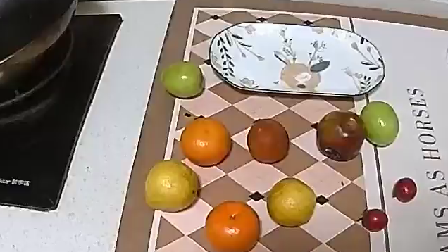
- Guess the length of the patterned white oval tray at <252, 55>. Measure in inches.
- Approximately 11.2 in.
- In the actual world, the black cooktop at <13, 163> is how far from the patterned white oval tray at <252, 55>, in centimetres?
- Roughly 41.2 cm in a straight line.
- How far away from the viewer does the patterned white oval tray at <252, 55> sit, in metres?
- I'd estimate 0.695 m.
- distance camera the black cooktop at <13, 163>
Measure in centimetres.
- I'd say 58.5 cm.
